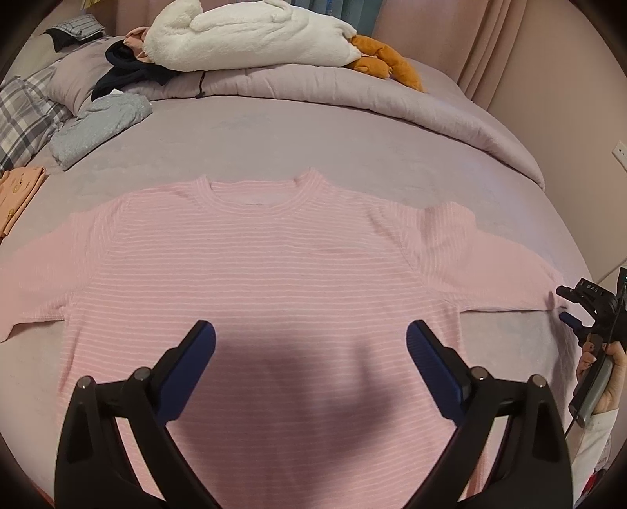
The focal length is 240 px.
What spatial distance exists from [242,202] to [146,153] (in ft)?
0.694

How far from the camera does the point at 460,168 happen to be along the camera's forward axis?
402mm

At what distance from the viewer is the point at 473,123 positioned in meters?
0.449

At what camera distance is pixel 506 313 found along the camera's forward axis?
21.7cm

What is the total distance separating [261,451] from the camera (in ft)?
0.381

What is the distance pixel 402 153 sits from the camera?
14.72 inches

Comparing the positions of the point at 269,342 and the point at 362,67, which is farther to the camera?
the point at 362,67

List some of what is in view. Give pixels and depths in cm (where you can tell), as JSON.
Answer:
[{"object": "grey plaid pillow", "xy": [23, 114]}, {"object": "white plush", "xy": [243, 35]}, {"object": "bed", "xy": [294, 137], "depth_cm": 34.2}, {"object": "bedsheet", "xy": [313, 144], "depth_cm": 33.5}, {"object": "orange garment", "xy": [17, 195]}]

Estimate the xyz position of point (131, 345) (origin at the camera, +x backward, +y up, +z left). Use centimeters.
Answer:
(-13.6, -6.9, 14.1)

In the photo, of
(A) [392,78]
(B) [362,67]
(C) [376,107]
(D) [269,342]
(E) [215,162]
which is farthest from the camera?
(A) [392,78]

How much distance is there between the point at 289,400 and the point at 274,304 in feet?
0.240

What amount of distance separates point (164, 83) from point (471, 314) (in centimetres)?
71.6

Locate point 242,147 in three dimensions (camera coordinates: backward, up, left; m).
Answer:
(-0.305, 0.156, 0.103)

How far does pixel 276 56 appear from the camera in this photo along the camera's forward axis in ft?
1.243

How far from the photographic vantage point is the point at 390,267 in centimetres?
21.8

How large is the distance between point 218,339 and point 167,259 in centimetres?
8.8

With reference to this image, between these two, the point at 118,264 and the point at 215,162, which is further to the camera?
the point at 215,162

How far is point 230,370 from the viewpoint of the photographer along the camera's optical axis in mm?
145
